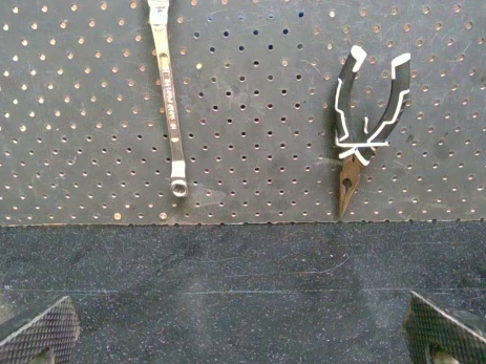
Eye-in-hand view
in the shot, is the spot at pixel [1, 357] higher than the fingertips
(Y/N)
N
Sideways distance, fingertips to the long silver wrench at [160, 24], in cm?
left by 7.2
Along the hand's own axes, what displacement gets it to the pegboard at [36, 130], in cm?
left by 21.2 / down by 2.4 / forward by 24.6
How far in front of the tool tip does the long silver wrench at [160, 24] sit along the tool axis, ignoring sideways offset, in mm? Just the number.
228
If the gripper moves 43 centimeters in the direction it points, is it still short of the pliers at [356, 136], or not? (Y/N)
N
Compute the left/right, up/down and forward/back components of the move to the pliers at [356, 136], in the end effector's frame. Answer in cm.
right by 10.5 / down by 2.7 / forward by 25.4
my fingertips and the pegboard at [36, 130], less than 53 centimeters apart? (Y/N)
Y
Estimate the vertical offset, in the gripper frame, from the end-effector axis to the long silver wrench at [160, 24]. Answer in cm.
up by 7.1
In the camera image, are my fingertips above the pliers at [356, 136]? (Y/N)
N
